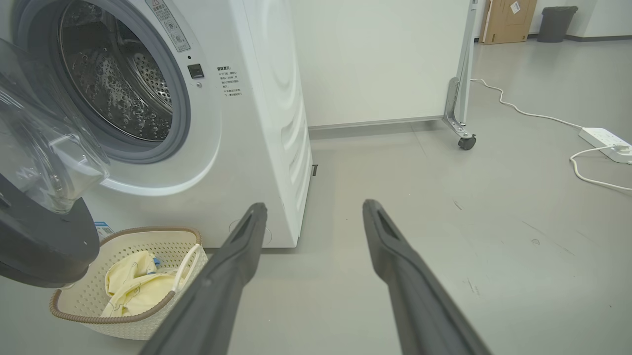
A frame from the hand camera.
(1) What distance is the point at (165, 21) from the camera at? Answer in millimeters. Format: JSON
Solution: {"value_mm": 361}
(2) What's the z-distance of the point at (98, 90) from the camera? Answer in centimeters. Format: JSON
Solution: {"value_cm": 54.5}
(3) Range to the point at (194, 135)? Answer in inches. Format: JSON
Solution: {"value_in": 18.8}
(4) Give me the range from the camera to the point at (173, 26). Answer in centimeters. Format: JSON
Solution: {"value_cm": 36.3}
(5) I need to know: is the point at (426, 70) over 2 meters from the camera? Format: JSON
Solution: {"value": false}
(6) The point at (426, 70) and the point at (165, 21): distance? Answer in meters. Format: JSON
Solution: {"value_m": 0.916}
